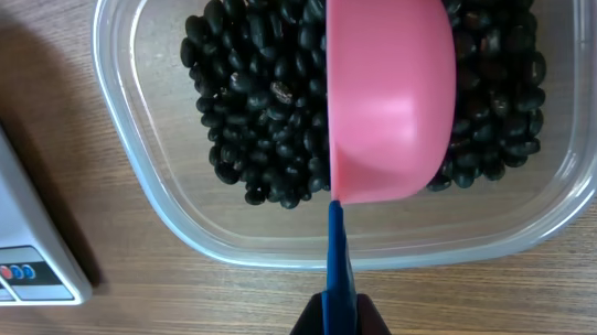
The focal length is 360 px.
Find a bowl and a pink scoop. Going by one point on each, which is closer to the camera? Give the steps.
Bowl: pixel (450, 226), depth ≈ 19.4 cm
Pink scoop: pixel (392, 72), depth ≈ 10.6 cm
Comparison: 10.6 < 19.4
Closer: pink scoop
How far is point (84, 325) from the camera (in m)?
0.322
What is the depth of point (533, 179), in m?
0.173
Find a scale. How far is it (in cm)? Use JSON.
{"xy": [39, 274], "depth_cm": 27.2}
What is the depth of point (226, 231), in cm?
23.6
